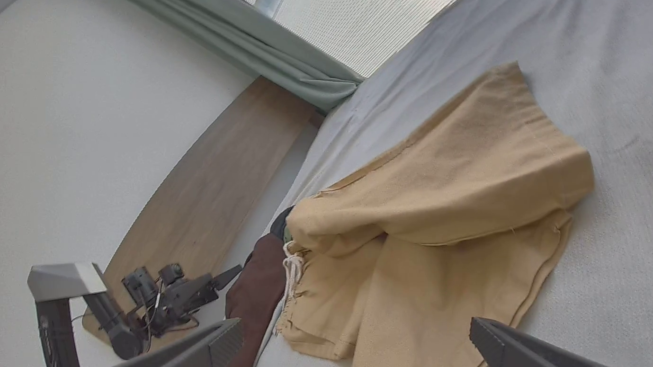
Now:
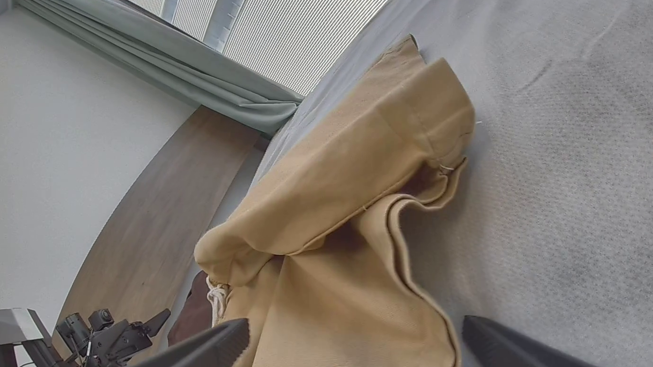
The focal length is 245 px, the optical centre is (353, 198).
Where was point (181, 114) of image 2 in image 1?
[240, 83]
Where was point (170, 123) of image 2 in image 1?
[229, 91]
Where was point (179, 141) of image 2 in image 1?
[237, 109]
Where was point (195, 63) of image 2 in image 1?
[258, 34]
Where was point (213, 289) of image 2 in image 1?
[290, 256]
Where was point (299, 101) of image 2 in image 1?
[360, 82]
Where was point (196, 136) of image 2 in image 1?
[254, 106]
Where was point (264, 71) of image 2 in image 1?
[327, 48]
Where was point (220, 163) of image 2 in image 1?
[276, 134]
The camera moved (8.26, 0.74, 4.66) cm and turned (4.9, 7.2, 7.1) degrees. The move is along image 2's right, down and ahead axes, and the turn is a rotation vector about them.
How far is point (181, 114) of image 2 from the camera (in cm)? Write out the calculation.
Match in image 1: (240, 83)
Lens distortion: too large to triangulate
Estimated depth ~ 113.0 cm
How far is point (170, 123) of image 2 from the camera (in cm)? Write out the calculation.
Match in image 1: (229, 91)
Lens distortion: too large to triangulate
Estimated depth ~ 107.2 cm
